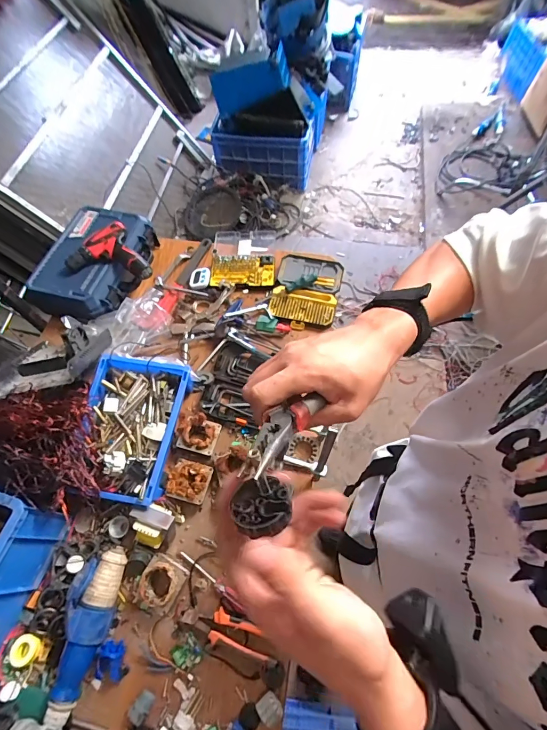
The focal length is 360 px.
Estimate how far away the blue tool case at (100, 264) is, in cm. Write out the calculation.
Endpoints: (135, 214), (59, 317)
Actual span ≈ 37.0 cm
Apparent span = sqrt((135 - 59)^2 + (317 - 214)^2) = 128 px
Distance from the camera = focal length * actual span / apparent span = 360 * 37.0 / 128 = 104.1 cm
